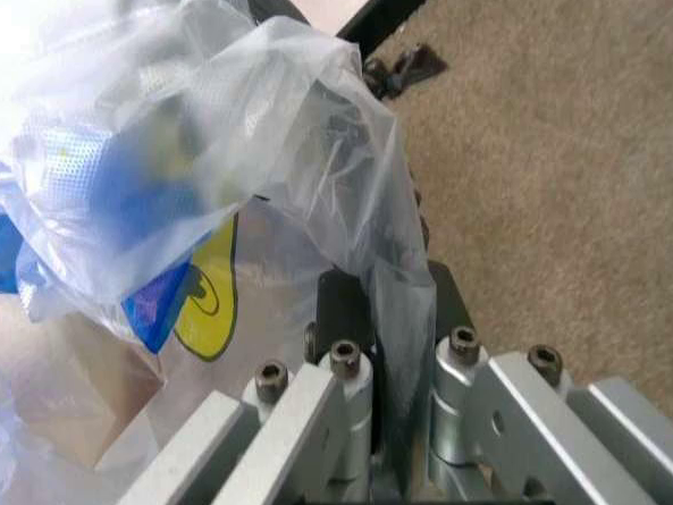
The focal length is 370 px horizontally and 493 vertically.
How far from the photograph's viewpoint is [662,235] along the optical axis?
29.2 cm

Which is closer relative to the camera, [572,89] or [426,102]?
[572,89]

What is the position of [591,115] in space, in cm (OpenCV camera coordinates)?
(23.8, -9.6, 34.1)

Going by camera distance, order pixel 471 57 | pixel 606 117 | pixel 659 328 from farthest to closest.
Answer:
1. pixel 471 57
2. pixel 606 117
3. pixel 659 328

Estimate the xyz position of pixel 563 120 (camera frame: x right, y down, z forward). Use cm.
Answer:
(21.8, -9.5, 35.3)

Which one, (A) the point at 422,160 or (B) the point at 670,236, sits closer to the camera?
(B) the point at 670,236

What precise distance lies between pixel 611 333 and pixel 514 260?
87 millimetres

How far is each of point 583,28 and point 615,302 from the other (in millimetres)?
205

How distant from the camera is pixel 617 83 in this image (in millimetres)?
335

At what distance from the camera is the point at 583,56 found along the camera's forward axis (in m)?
0.35

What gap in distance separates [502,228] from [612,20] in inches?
7.02

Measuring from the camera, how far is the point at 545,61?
372 mm

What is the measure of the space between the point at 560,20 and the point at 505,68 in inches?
2.31

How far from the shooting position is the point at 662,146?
308mm

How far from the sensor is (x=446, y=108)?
41.9 cm

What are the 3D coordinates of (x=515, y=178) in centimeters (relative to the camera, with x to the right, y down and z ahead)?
(17.8, -5.5, 36.6)

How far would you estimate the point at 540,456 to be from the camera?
2.56 inches

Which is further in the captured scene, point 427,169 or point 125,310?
point 427,169

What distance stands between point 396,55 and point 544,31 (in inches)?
6.47

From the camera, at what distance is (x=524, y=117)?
372 mm

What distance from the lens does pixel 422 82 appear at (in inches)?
17.33

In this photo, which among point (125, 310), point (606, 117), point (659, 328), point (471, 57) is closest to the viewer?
point (125, 310)

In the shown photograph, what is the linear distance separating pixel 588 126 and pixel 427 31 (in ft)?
0.66
